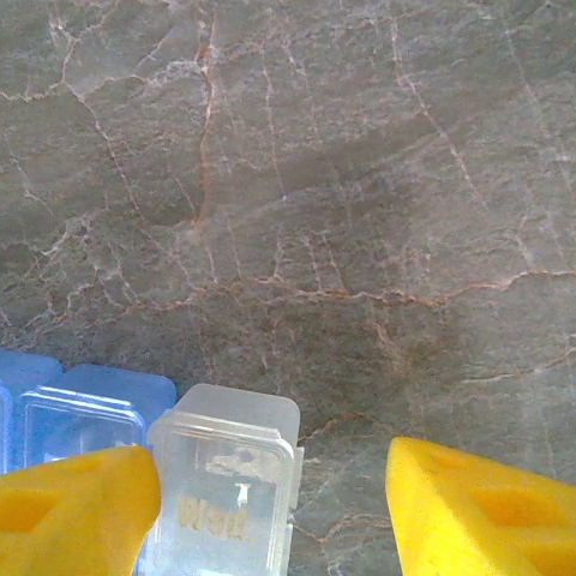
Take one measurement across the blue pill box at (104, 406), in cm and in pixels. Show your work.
Real span ≈ 3.2 cm
Edges: (20, 422), (176, 393)
Apparent span = √((176 - 20)² + (422 - 393)²) = 159 px
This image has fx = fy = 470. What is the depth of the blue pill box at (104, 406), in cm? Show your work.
Depth = focal length · real span / apparent span = 470 · 3.2 / 159 = 9.5 cm
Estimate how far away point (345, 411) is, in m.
0.106
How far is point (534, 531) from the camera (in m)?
0.059
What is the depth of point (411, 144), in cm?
9.4
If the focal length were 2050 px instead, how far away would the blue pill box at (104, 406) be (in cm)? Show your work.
Depth = focal length · real span / apparent span = 2050 · 3.2 / 159 = 41.3 cm
